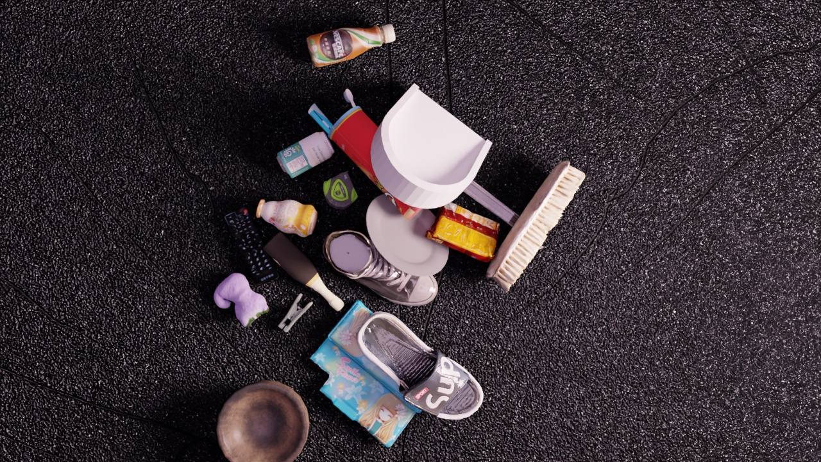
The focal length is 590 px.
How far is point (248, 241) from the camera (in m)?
1.107
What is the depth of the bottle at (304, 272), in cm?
110.9
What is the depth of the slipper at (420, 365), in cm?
106.9
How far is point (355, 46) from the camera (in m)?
1.100
